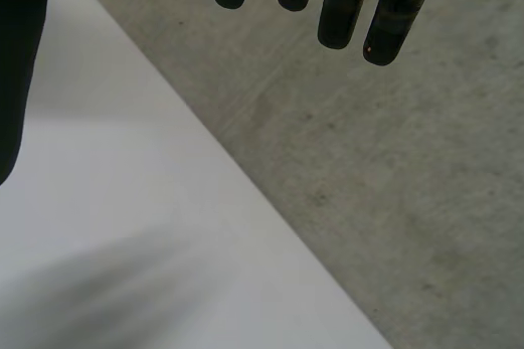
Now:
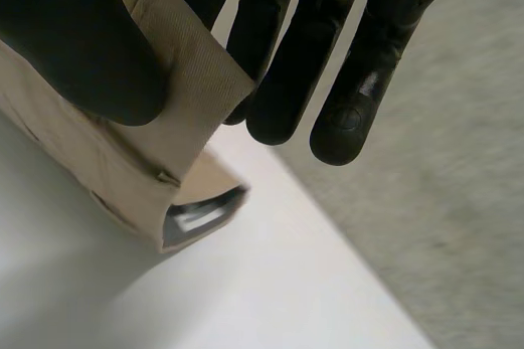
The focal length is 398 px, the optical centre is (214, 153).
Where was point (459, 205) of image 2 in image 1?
[444, 248]
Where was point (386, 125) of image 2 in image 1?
[372, 169]
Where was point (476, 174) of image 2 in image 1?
[459, 218]
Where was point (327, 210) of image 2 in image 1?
[317, 252]
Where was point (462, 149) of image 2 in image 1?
[445, 193]
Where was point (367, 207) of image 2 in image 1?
[356, 249]
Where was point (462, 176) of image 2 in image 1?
[446, 220]
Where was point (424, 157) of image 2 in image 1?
[410, 201]
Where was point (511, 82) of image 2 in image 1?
[489, 130]
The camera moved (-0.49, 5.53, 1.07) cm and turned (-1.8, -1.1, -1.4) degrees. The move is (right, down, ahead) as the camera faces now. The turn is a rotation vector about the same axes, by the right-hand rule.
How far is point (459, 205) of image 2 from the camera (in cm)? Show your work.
In image 1: (444, 248)
Lens distortion: small
Without the rotation = (444, 248) rotated by (1.8, 1.1, 1.4) degrees = (450, 242)
Parallax in y = 242 - 205 = 37 px
Pixels from centre = 242 - 153 = 89 px
Depth = (focal length × move down - pixels from centre × move ahead) / parallax = (398 × 5.53 - 89 × 1.07) / 37 = (2200.94 - 95.23) / 37 = 2105.71 / 37 = 56.9 cm
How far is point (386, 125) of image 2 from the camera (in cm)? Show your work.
In image 1: (372, 169)
Lens distortion: small
Without the rotation = (372, 169) rotated by (1.8, 1.1, 1.4) degrees = (380, 161)
Parallax in y = 161 - 125 = 36 px
Pixels from centre = 161 - 153 = 8 px
Depth = (focal length × move down - pixels from centre × move ahead) / parallax = (398 × 5.53 - 8 × 1.07) / 36 = (2200.94 - 8.56) / 36 = 2192.38 / 36 = 60.9 cm
